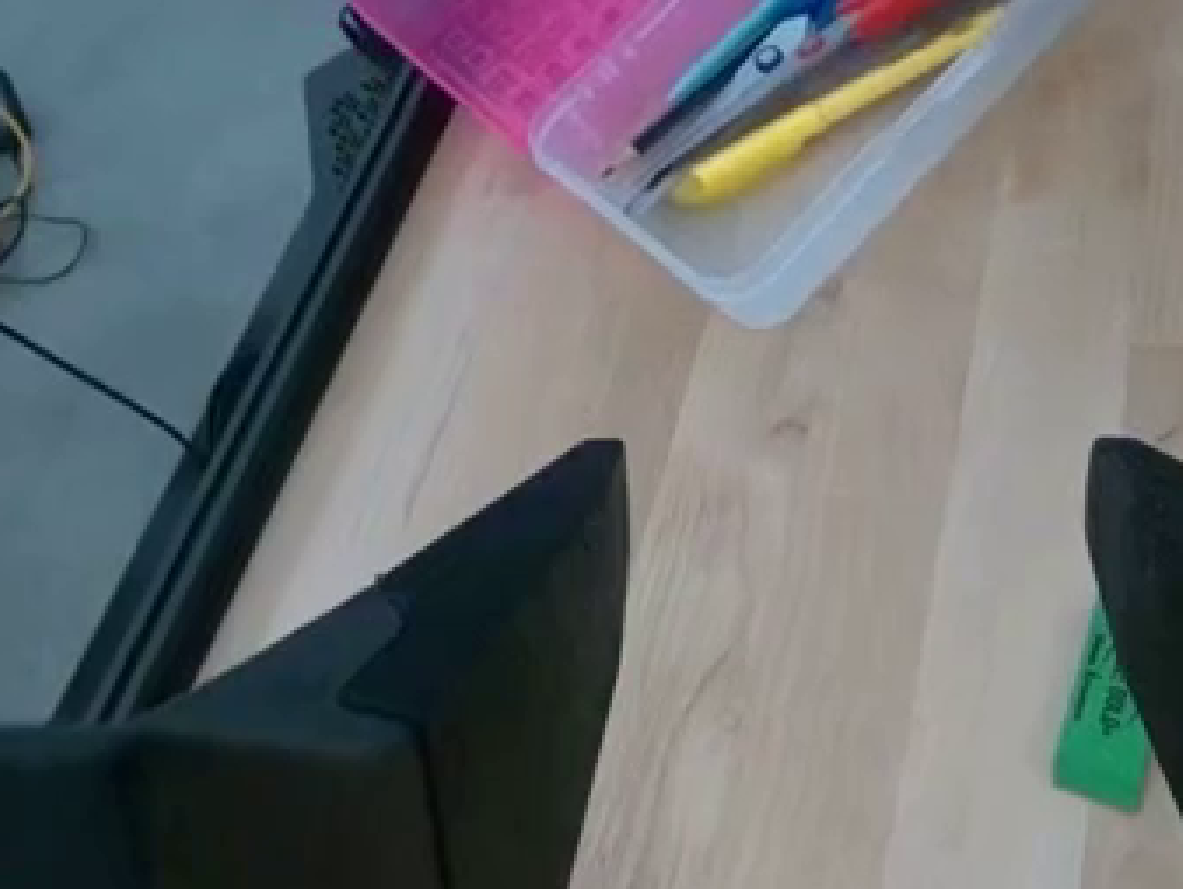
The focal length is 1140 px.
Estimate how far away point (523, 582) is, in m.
0.075
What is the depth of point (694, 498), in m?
0.354
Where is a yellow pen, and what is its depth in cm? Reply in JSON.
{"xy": [740, 166], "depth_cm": 40.4}
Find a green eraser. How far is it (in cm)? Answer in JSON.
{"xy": [1107, 740], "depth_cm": 26.8}
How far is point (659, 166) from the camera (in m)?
0.418
